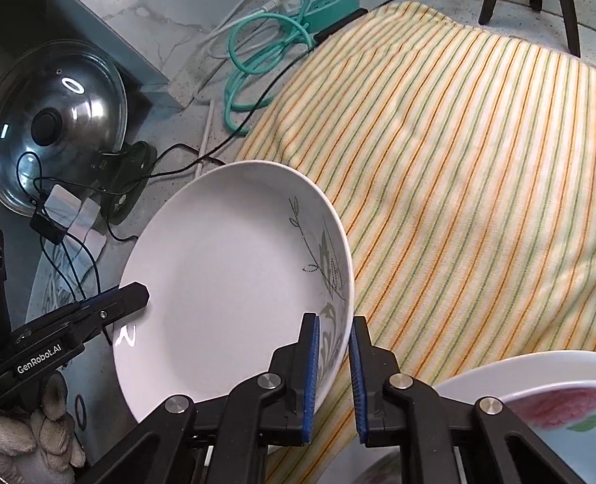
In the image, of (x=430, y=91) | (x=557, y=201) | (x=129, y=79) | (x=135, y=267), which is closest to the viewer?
(x=557, y=201)

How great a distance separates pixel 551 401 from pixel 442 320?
2.69 inches

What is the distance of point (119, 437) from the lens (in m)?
0.26

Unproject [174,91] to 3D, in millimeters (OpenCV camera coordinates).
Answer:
(-185, -218, 369)

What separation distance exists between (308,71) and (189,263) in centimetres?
18.4

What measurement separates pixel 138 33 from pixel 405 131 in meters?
0.38

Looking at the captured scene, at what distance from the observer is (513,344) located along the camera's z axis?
0.10 metres

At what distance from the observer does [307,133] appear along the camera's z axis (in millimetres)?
207

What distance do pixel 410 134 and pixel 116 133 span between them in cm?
48.9

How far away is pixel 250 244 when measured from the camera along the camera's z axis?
185 millimetres

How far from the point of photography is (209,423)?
68mm

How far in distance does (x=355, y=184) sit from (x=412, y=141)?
46mm

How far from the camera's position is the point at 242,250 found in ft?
0.61

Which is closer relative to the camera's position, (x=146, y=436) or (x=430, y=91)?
(x=146, y=436)

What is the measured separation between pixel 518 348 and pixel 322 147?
170 millimetres

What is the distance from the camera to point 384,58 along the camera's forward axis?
0.661 ft

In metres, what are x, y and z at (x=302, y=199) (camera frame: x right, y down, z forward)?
(0.002, -0.023, 0.159)

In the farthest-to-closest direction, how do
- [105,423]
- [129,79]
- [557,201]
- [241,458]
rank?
[129,79]
[105,423]
[557,201]
[241,458]

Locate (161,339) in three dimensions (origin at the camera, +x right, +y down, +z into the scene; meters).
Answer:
(-0.100, 0.069, 0.192)

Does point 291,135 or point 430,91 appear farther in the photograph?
point 291,135

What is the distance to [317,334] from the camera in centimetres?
10.7

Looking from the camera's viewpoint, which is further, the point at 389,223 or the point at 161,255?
the point at 161,255

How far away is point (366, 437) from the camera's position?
0.06 metres
